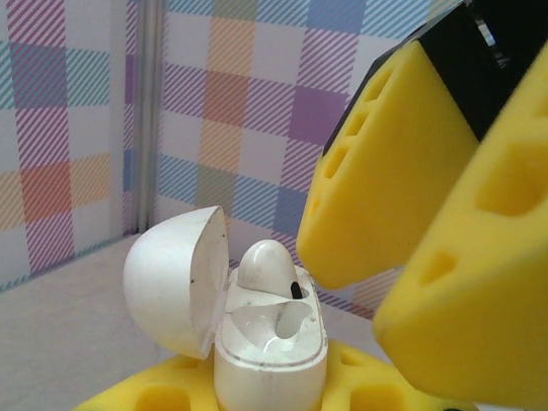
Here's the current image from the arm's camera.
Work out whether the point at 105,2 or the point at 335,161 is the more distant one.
the point at 105,2
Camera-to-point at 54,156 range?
63.0 centimeters
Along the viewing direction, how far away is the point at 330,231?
9.9 centimeters
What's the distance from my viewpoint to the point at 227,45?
69.9 centimeters
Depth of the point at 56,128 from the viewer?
62.1 centimeters
